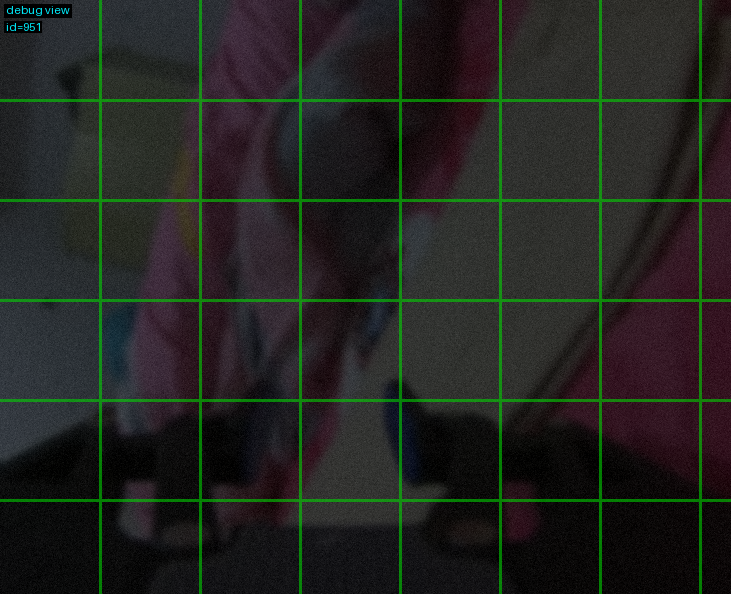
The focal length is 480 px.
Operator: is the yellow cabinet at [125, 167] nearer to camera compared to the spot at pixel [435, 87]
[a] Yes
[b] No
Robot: [b] No
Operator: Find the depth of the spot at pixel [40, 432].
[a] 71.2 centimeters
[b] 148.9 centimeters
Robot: [b] 148.9 centimeters
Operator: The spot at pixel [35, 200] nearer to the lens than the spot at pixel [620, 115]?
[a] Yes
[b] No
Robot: [b] No
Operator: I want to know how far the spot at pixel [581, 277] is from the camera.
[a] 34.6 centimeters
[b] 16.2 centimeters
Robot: [b] 16.2 centimeters
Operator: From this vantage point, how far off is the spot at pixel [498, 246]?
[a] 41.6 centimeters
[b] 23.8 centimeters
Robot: [b] 23.8 centimeters
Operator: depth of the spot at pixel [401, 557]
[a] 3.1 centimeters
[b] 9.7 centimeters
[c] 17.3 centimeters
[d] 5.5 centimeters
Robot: [d] 5.5 centimeters
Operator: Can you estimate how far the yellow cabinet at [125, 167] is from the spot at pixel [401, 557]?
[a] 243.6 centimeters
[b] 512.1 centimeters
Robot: [a] 243.6 centimeters
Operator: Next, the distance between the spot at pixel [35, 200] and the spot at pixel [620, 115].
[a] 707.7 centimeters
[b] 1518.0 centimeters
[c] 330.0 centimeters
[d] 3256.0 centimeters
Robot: [c] 330.0 centimeters
